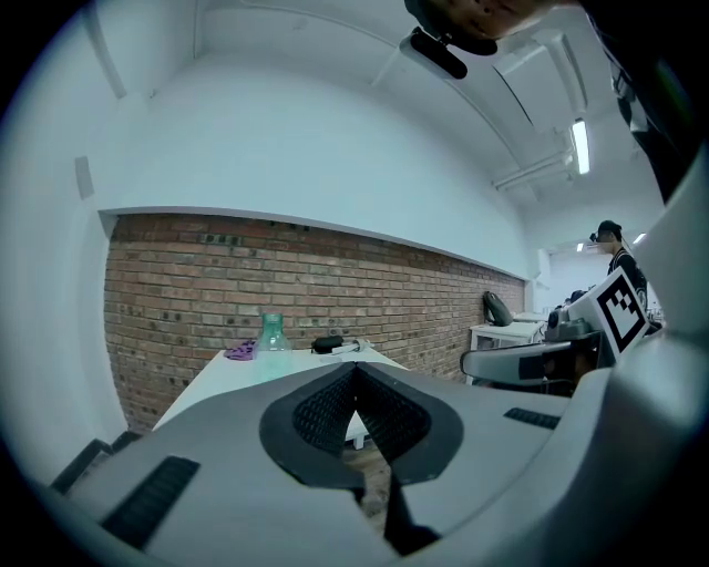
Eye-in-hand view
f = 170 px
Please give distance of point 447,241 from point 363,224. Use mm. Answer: 759 millimeters.
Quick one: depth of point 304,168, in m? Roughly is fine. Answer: 0.78 meters.
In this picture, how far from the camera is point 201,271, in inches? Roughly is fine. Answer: 26 inches.
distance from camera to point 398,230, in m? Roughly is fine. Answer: 1.00 meters.
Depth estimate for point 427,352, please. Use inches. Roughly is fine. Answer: 49 inches.
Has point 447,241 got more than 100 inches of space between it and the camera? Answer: No.
